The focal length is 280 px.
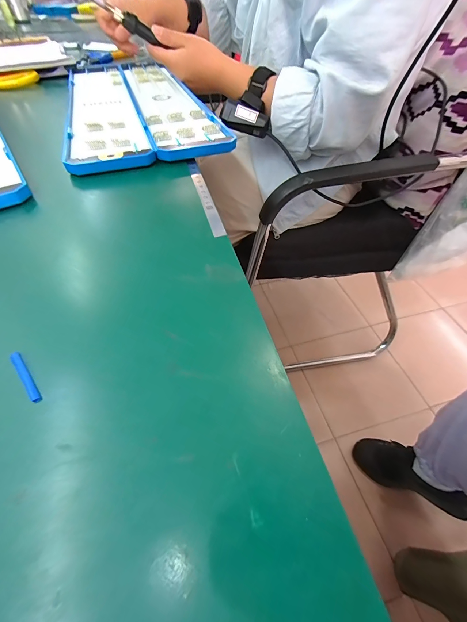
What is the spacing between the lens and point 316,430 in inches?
29.95

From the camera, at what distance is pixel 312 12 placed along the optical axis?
352 mm

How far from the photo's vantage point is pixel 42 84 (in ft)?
1.643

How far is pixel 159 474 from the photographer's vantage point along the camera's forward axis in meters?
0.463

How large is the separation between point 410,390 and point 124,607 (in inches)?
32.99

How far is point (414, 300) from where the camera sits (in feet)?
3.400

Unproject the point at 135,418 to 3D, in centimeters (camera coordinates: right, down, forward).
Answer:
(-16.1, 17.6, 45.5)

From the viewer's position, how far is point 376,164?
430mm

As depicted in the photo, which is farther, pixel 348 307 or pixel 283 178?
pixel 348 307

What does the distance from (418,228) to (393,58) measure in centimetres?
32.9

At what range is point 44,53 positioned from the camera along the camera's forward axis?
60.1 centimetres

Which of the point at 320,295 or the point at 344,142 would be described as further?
the point at 320,295

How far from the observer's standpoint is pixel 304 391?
32.56 inches

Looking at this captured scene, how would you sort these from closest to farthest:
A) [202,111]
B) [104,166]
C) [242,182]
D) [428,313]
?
[104,166], [202,111], [242,182], [428,313]

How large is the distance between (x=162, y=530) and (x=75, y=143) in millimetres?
544

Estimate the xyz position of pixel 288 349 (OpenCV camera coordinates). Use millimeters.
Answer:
(181, 127, 919)

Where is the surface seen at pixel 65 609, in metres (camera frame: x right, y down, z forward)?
(-0.187, 0.333, 0.308)

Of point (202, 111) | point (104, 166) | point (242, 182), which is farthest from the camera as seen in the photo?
point (242, 182)

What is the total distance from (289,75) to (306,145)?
9.2 centimetres

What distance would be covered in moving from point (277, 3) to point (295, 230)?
31.5 centimetres

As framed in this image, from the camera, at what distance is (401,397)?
824 millimetres

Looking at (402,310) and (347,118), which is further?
(402,310)

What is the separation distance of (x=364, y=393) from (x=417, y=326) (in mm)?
366
